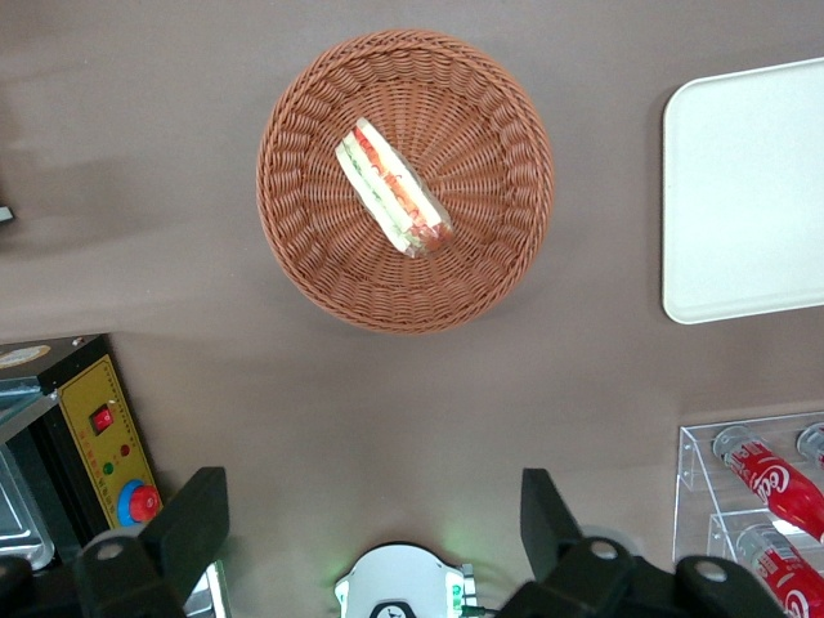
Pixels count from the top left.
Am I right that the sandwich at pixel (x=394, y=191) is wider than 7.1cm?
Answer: No.
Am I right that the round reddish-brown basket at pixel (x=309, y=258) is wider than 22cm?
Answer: Yes.
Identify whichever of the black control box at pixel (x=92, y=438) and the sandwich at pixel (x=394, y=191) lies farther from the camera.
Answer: The black control box.
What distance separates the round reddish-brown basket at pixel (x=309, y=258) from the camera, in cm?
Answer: Around 54.0cm.
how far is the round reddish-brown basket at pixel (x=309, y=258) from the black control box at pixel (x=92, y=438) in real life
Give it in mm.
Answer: Around 318mm.
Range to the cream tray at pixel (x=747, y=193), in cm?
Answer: Around 54.1cm.
